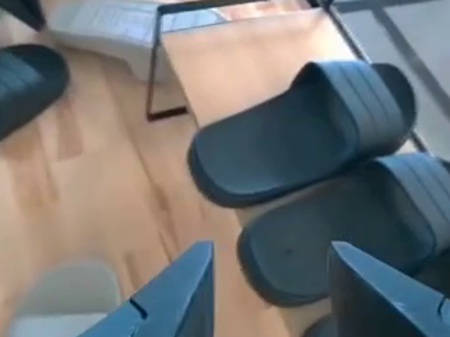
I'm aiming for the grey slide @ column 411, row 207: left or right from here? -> Right, as far as I can tell.
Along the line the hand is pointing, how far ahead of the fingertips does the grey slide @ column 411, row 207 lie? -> 224 millimetres ahead.
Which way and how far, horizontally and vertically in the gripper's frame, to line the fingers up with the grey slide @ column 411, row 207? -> It's 120 millimetres to the right and 84 millimetres down in the gripper's frame.
